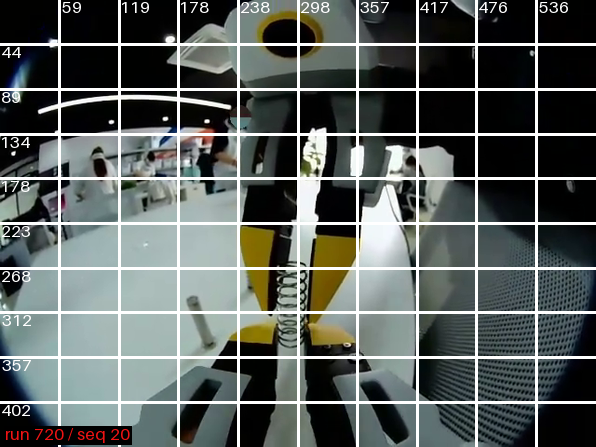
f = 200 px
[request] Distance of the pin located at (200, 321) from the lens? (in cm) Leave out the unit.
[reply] 15
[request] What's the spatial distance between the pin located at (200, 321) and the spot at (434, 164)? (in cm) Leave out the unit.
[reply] 447
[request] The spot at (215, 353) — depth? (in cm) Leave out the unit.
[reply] 15
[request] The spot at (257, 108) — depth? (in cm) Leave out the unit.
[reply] 10
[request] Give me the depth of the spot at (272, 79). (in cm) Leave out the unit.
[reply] 9
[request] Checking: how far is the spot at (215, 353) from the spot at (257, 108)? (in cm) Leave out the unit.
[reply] 21
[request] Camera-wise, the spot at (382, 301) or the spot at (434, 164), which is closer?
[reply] spot at (382, 301)
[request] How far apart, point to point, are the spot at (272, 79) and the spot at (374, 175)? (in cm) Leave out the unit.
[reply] 8
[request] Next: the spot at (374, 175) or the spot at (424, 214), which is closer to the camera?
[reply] spot at (374, 175)
